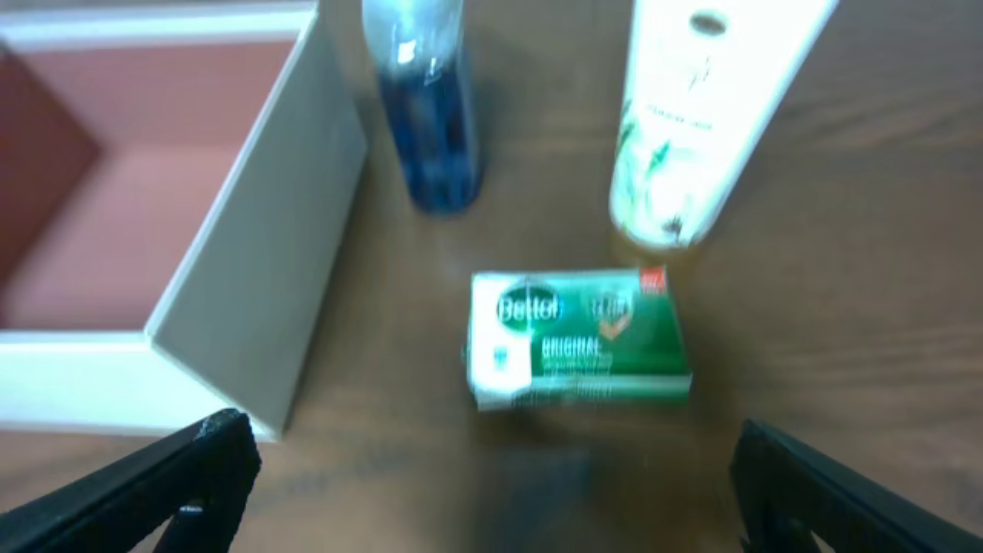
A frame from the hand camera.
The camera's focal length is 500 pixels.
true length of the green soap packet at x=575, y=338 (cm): 8.3
